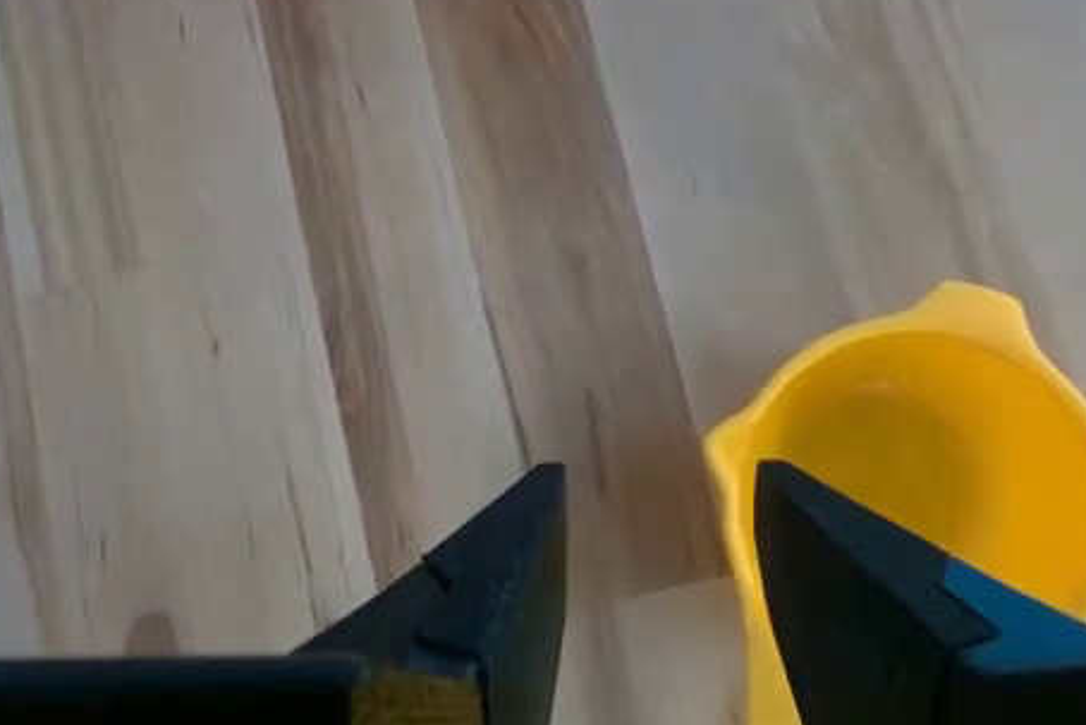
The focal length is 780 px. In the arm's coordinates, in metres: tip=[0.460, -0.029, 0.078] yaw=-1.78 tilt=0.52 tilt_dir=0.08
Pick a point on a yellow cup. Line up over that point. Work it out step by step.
Yellow cup: at (924, 410)
Spot straight below the gripper: (693, 481)
Offset right in the image ~ 0.055 m
Offset up in the image ~ 0.017 m
Image right, in the arm's axes = (cos(yaw), sin(yaw)) = (cos(-1.78), sin(-1.78)) = (-0.208, -0.978)
Image up, in the arm's axes = (-sin(yaw), cos(yaw)) = (0.978, -0.208)
Move = offset right * image right + offset up * image up = 0.055 * (-0.208, -0.978) + 0.017 * (0.978, -0.208) = (0.005, -0.057) m
Target = tip + move = (0.460, -0.029) + (0.005, -0.057) = (0.465, -0.086) m
Length of the move = sqrt(0.005**2 + (-0.057)**2) = 0.057 m
Lined up before the move (within 0.02 m)? 0.057 >= 0.02, so no
